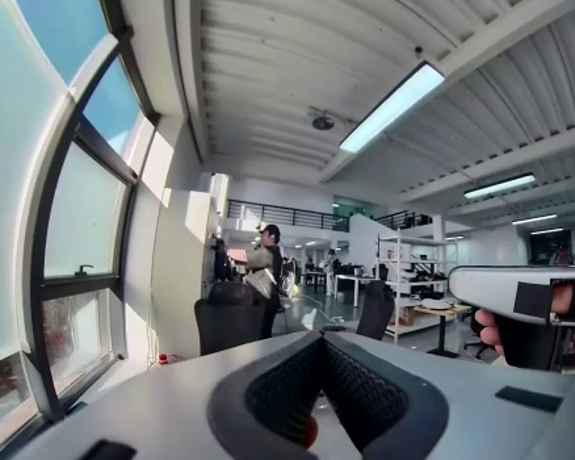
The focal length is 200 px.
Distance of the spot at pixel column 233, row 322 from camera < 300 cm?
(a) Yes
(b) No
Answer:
a
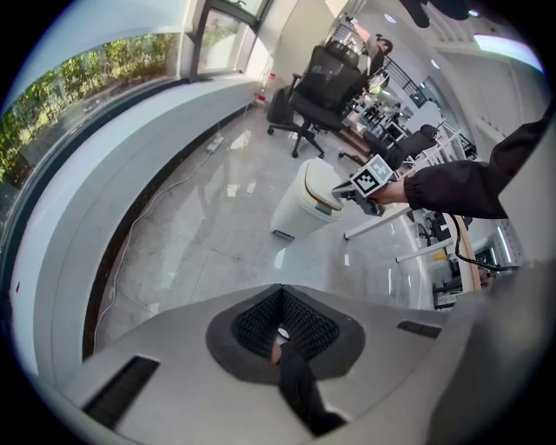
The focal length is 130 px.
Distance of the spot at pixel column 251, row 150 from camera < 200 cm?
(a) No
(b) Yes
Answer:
b
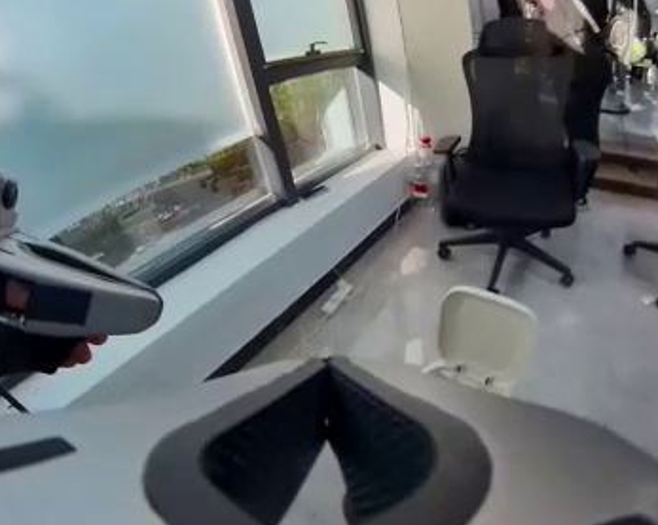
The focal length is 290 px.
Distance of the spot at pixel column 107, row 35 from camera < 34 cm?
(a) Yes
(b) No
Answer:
b
